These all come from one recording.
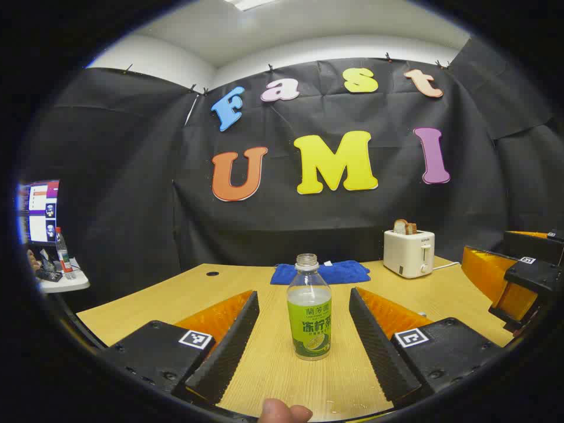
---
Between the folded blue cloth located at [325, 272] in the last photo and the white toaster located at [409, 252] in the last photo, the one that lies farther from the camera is the folded blue cloth.
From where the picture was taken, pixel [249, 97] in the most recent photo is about 87.6 centimetres away.
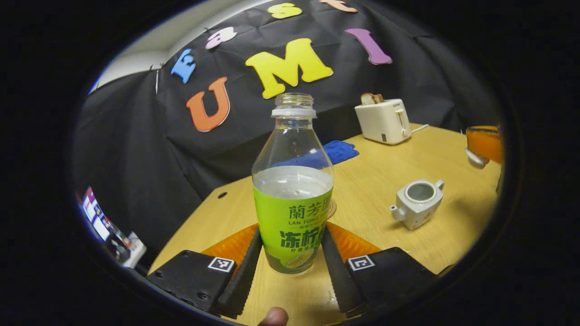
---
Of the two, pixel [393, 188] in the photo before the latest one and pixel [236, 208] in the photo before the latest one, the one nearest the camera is pixel [393, 188] in the photo before the latest one.
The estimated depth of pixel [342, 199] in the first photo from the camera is 71.5 centimetres.
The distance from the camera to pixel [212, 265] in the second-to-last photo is 77.1 centimetres.
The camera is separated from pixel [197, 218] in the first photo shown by 84.1 centimetres.
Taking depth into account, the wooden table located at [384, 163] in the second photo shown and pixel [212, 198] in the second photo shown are 69.2 centimetres apart.
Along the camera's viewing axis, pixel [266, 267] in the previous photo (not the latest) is 74.1 centimetres out.
